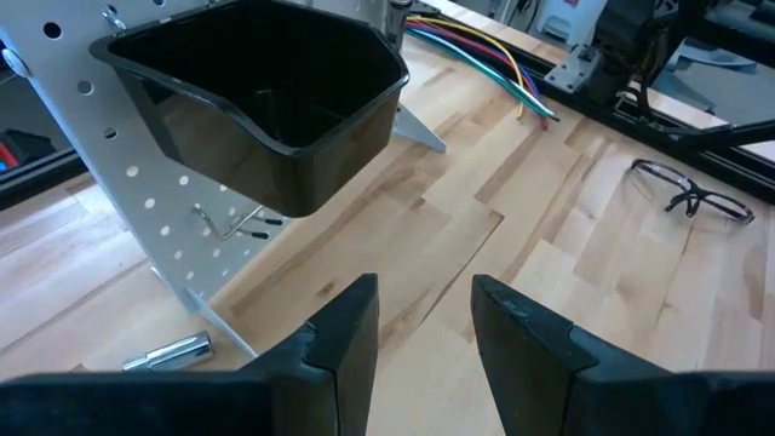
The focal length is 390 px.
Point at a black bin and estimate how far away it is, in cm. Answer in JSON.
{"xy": [286, 76], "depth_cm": 23.7}
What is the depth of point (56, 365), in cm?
28.2
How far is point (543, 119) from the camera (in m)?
0.571
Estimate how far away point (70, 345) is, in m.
0.291
